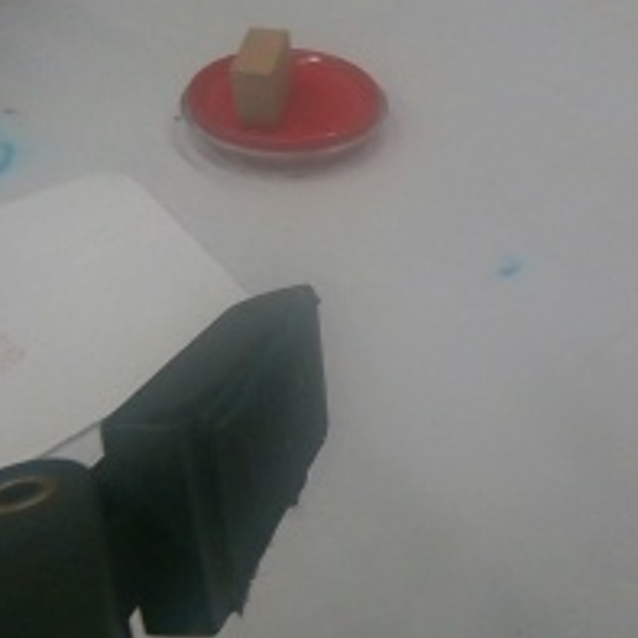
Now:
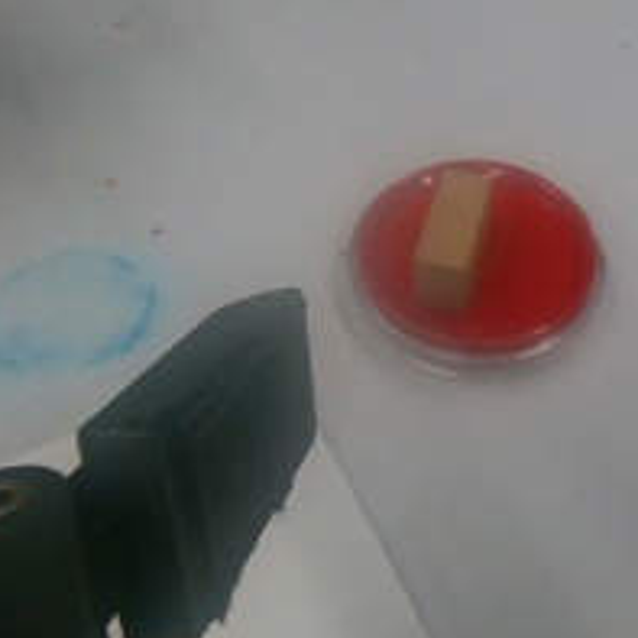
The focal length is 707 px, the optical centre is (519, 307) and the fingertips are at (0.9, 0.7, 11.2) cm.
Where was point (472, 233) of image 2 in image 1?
[274, 53]
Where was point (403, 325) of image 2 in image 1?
[228, 137]
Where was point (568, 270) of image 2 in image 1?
[359, 101]
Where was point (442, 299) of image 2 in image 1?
[258, 115]
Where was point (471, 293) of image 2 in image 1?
[281, 110]
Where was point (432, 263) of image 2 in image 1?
[245, 73]
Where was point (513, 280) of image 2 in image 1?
[315, 110]
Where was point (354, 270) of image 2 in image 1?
[188, 123]
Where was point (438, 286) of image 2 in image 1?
[252, 97]
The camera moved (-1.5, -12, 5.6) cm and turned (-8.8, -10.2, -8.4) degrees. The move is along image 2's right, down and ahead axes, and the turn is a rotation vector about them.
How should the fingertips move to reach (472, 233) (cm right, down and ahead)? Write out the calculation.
In image 1: (274, 53)
Lens distortion: small
Without the rotation = (274, 53) rotated by (8.8, 10.2, 8.4) degrees = (444, -90)
Disparity in y = -90 − 233 = -323 px
Pixels from centre = -90 − 307 = -397 px
Depth = (focal length × move down − pixels from centre × move ahead) ÷ disparity = (707 × (-12) − (-397) × 5.6) ÷ (-323) = (-8484 − (-2223.2)) ÷ (-323) = -6260.8 ÷ (-323) = 19.4 cm
Right of the camera = (x − centre x) × depth ÷ focal length = (472 − 519) × 19.4 ÷ 707 = -1.3 cm
Down from the camera = (y − centre y) × depth ÷ focal length = (233 − 307) × 19.4 ÷ 707 = -2.0 cm
From the fingertips = (right, down, depth) − fingertips = (-1.3, -2.0, 19.4) − (0.9, 0.7, 11.2) = (-2.2, -2.7, 8.2) cm
Between the fingers? no
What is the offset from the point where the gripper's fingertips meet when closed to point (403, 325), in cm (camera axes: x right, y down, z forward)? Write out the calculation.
In image 1: (228, 137)
Lens distortion: small
Without the rotation = (228, 137) rotated by (8.8, 10.2, 8.4) degrees = (390, -3)
Disparity in y = -3 − 325 = -328 px
Pixels from centre = -3 − 307 = -310 px
Depth = (focal length × move down − pixels from centre × move ahead) ÷ disparity = (707 × (-12) − (-310) × 5.6) ÷ (-328) = (-8484 − (-1736)) ÷ (-328) = -6748 ÷ (-328) = 20.6 cm
Right of the camera = (x − centre x) × depth ÷ focal length = (403 − 519) × 20.6 ÷ 707 = -3.4 cm
Down from the camera = (y − centre y) × depth ÷ focal length = (325 − 307) × 20.6 ÷ 707 = 0.5 cm
From the fingertips = (right, down, depth) − fingertips = (-3.4, 0.5, 20.6) − (0.9, 0.7, 11.2) = (-4.3, -0.2, 9.4) cm
Between the fingers? no
